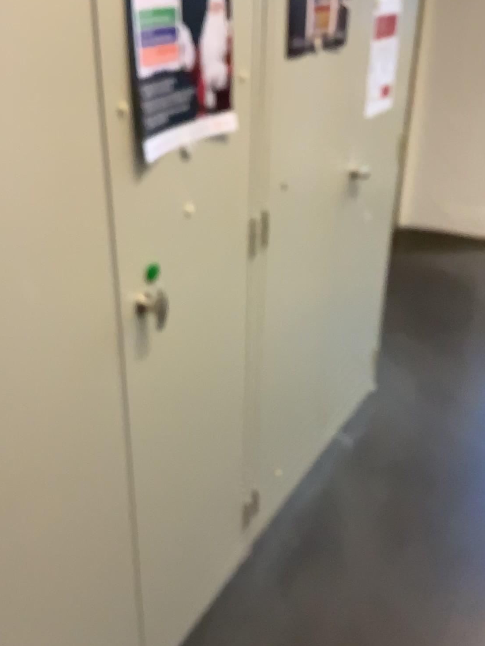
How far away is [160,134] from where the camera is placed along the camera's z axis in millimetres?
1205

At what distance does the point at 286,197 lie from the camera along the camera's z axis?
1.72 m

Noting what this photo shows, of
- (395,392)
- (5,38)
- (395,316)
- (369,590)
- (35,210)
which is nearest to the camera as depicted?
(5,38)

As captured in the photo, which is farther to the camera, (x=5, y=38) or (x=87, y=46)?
(x=87, y=46)

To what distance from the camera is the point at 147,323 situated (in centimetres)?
131

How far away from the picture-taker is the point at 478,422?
264 cm

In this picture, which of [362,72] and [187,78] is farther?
[362,72]

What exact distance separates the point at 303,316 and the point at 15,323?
1.08m

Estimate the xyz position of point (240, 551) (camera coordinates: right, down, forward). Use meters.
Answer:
(-0.01, 0.63, 1.99)

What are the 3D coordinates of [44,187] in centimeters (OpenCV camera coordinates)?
(-27, -18, 99)

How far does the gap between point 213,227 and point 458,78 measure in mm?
3172

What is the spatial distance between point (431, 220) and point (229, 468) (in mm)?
3081

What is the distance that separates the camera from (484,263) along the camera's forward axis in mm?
4115

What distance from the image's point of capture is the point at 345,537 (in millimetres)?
2085

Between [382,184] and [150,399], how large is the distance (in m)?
1.28

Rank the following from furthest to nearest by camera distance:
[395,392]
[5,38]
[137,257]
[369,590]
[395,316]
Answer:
[395,316], [395,392], [369,590], [137,257], [5,38]

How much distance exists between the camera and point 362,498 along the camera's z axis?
2.24 metres

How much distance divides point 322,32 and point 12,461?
117 cm

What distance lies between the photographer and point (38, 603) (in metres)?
1.21

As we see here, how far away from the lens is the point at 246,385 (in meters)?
1.78

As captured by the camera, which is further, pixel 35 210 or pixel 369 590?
pixel 369 590

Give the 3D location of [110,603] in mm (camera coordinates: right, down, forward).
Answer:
(-258, 552, 1425)

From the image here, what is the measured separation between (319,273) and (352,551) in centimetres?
79
